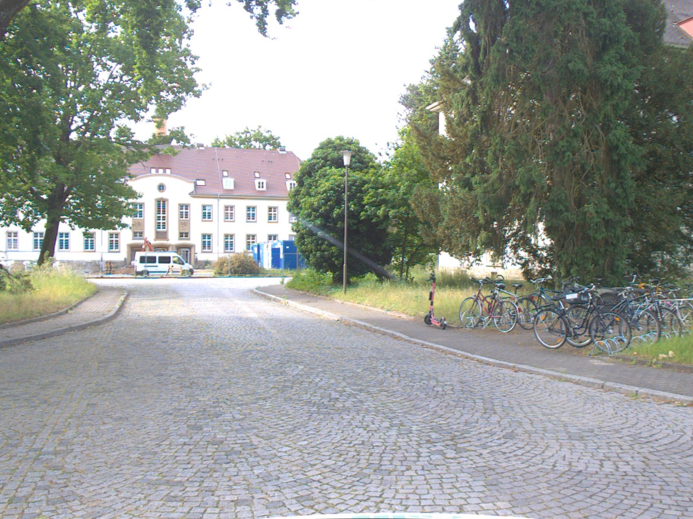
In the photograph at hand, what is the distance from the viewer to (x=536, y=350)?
12091 mm

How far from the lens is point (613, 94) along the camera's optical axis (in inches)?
766

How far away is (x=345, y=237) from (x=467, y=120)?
655cm

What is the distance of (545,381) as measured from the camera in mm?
9283

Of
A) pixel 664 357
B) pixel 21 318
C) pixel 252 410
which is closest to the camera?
pixel 252 410

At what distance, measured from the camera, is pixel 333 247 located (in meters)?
29.3

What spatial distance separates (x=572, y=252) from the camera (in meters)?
20.3

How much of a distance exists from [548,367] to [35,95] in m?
17.9

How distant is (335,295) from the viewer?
27.5 m

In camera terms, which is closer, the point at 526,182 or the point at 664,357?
the point at 664,357

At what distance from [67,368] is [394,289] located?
624 inches

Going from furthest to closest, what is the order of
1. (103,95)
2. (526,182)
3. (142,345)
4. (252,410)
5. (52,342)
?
(103,95), (526,182), (52,342), (142,345), (252,410)

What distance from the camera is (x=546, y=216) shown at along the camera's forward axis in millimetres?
20391

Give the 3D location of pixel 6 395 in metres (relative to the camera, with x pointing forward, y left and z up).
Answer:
(8.28, 3.95, -1.51)

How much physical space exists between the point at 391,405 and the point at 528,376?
3.05 meters

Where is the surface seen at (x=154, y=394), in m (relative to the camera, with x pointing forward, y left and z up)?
(8.23, 2.23, -1.50)

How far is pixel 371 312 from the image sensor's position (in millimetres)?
20806

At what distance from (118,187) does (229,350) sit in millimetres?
25980

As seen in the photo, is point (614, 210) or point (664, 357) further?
point (614, 210)

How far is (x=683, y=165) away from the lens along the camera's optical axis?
22.8 meters

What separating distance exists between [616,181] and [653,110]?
764cm

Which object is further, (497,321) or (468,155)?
(468,155)

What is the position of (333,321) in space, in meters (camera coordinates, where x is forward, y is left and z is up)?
(18.42, 0.35, -1.55)
